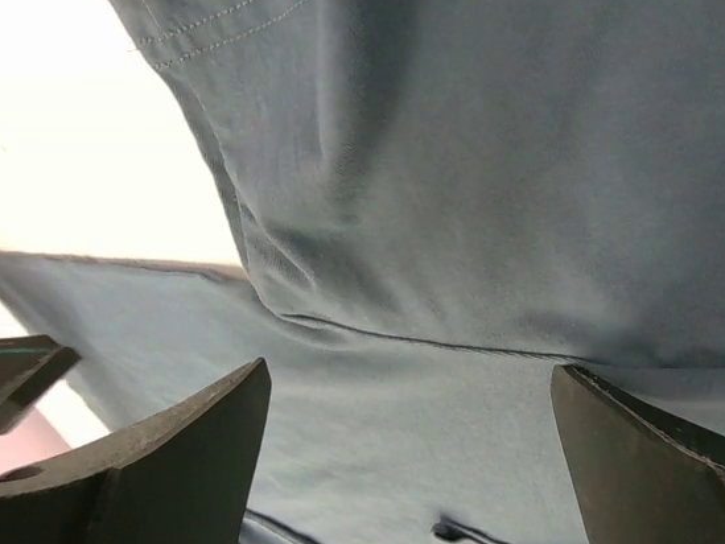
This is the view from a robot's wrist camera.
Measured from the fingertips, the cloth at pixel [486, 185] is 6 centimetres away.
